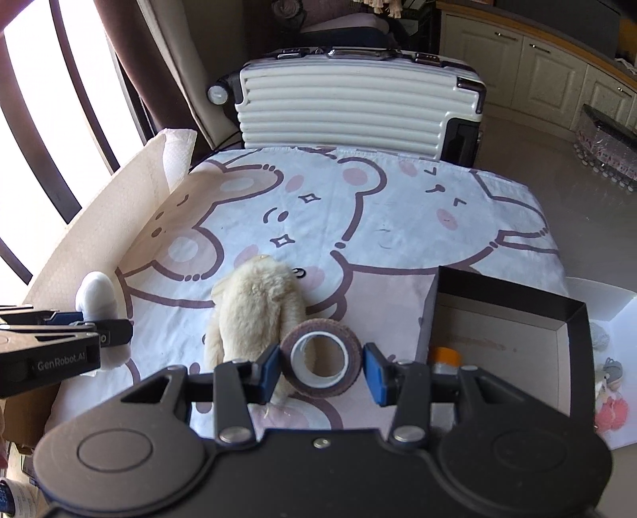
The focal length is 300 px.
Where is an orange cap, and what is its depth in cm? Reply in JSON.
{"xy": [438, 355], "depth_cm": 26.3}
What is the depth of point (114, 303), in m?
0.174
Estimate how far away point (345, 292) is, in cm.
36.4
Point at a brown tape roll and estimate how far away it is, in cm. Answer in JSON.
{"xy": [313, 385], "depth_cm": 12.9}
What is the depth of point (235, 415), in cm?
6.3
